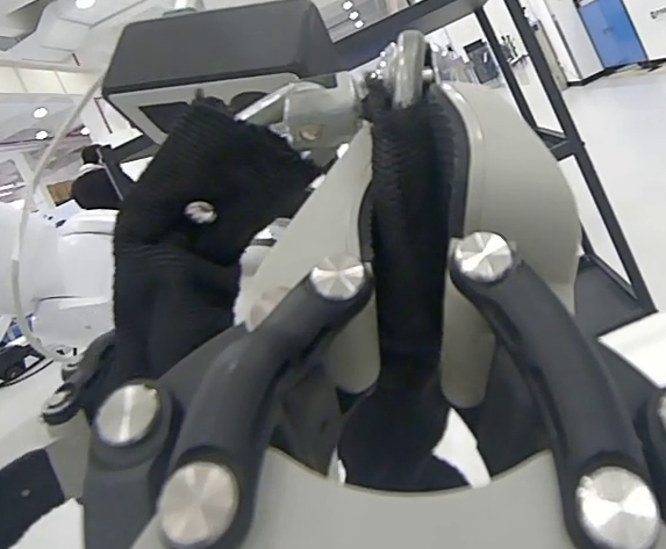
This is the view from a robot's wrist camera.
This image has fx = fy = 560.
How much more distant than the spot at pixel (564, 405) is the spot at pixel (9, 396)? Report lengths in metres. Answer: 5.21
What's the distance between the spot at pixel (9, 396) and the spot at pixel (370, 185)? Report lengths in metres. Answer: 5.88
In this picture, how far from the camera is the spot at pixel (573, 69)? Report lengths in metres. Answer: 4.57
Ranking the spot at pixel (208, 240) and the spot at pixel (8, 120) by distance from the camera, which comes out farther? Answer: spot at pixel (8, 120)
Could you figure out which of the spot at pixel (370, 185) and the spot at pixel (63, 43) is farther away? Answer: spot at pixel (63, 43)
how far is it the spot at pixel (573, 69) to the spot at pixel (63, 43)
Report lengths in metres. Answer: 5.94
